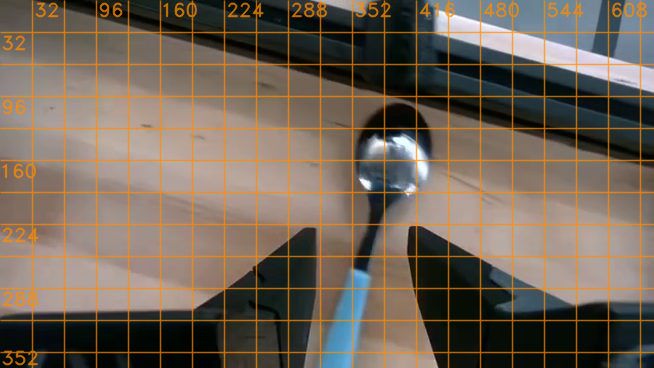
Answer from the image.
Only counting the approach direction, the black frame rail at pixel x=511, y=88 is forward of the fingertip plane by 0.033 meters.
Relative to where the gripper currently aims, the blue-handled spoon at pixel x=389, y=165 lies 0.011 meters right and 0.018 meters up.
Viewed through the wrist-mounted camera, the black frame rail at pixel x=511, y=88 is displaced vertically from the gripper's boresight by 0.046 meters up.
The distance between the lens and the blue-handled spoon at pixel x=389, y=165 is 0.129 meters.
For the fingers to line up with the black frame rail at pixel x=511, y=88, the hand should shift 0.056 meters right.
